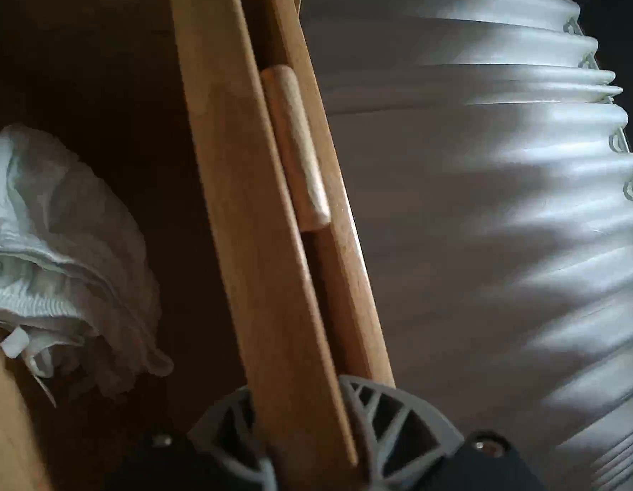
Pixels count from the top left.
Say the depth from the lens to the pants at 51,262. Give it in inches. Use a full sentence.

Seen from the camera, the pants at 51,262 lies at a depth of 6.8 inches.

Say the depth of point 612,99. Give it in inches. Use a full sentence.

Seen from the camera, point 612,99 lies at a depth of 55.6 inches.

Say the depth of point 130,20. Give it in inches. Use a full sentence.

Seen from the camera, point 130,20 lies at a depth of 8.9 inches.

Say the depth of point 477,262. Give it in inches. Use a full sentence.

Seen from the camera, point 477,262 lies at a depth of 46.1 inches.

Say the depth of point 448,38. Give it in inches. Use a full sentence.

Seen from the camera, point 448,38 lies at a depth of 49.1 inches.

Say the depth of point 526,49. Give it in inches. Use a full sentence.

Seen from the camera, point 526,49 lies at a depth of 52.8 inches.

